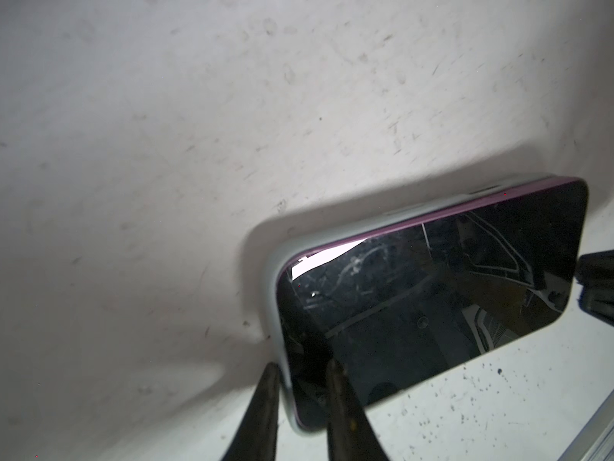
Input: Does the camera see point column 547, row 414 from a shorter distance than point column 85, row 318? Return JSON.
Output: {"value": false}
Input: Does the camera see point column 465, row 418 from a shorter distance than point column 116, row 433? Return JSON.
Output: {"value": false}
Input: How far does the pale grey phone case at column 276, row 263 lie from the point of view of this shot? Answer in meters. Return JSON.
Output: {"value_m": 0.086}
Input: Guess how far point column 235, row 150 is from the lens. Answer in meters. Return JSON.
Output: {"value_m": 0.076}
Input: Report the point-to-point distance between point column 116, row 433 and the pale grey phone case at column 276, row 263. Answer in meters. Return JSON.
Output: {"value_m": 0.072}
Input: How much distance separates the camera from point column 151, row 271? Answer in meters. Return JSON.
Output: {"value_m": 0.076}
Input: What's the range from the camera to point column 342, row 175? Answer in meters. Return JSON.
Output: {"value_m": 0.091}
